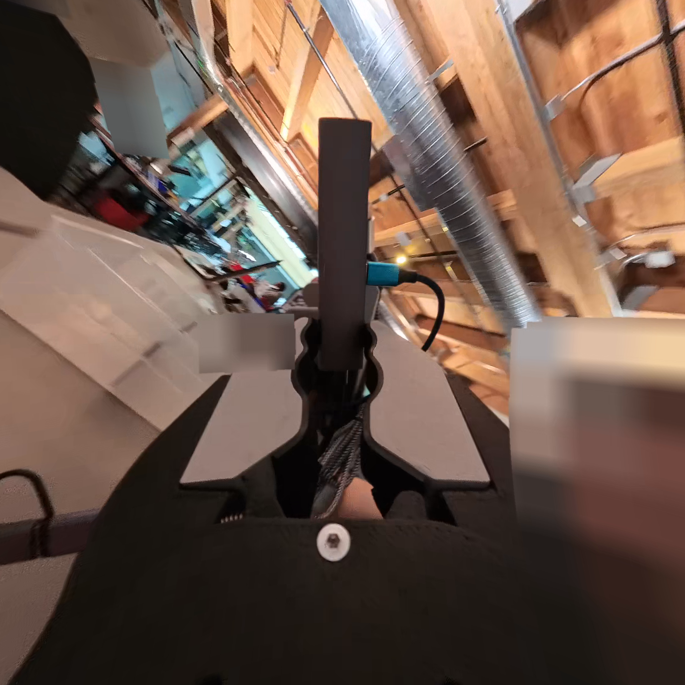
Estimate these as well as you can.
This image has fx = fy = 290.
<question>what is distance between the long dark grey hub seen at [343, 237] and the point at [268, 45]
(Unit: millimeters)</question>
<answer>6286</answer>
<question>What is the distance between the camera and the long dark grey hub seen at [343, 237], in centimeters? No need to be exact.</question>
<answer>12</answer>
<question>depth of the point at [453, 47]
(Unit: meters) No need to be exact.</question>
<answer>1.88</answer>
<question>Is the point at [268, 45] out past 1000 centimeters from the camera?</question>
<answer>no</answer>
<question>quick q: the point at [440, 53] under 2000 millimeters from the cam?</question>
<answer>no</answer>
